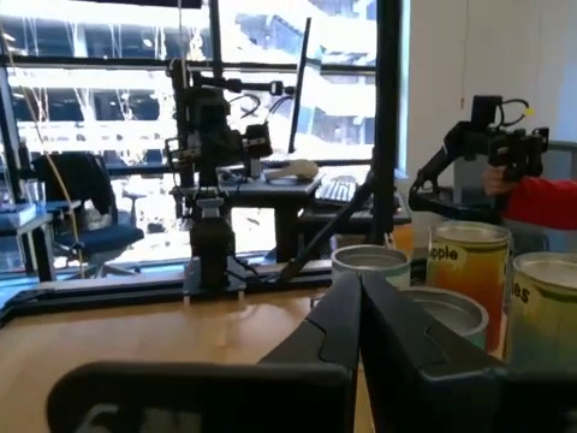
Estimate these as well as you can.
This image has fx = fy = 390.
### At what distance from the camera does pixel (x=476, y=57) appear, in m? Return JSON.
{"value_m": 2.663}

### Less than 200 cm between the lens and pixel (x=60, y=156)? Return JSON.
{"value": false}

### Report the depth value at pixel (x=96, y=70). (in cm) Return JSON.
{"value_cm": 327.0}

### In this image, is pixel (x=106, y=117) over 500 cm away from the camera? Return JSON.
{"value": false}

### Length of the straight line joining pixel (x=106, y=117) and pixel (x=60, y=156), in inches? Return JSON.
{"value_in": 18.8}

